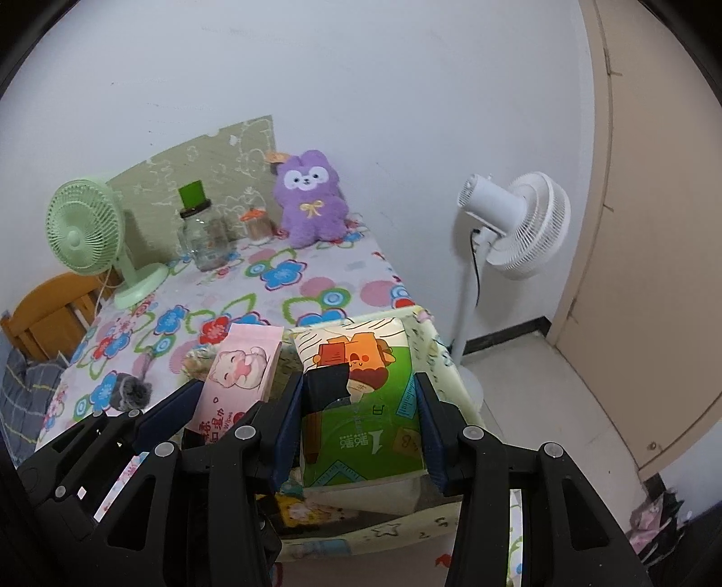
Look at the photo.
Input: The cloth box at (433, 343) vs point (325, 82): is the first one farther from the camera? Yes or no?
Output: No.
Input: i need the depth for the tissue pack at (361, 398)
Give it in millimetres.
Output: 102 millimetres.
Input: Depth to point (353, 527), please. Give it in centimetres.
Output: 14.7 centimetres.
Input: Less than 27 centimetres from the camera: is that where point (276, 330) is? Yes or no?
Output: Yes.
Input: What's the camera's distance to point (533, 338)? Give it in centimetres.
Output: 118.9 centimetres.
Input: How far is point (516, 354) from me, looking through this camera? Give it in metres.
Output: 1.137 metres.
